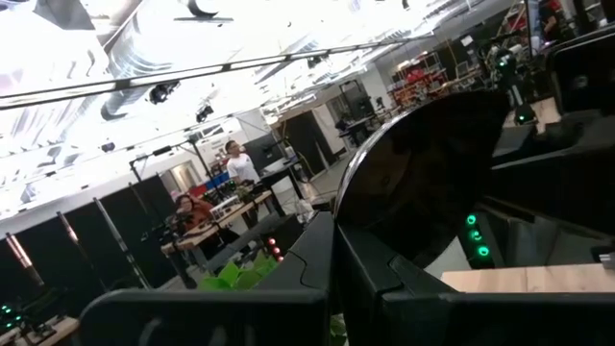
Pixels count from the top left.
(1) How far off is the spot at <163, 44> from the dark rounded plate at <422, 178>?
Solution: ~367.0 cm.
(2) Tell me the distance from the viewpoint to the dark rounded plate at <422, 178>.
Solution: ~12.3 cm.
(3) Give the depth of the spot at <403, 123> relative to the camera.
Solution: ~11.1 cm.
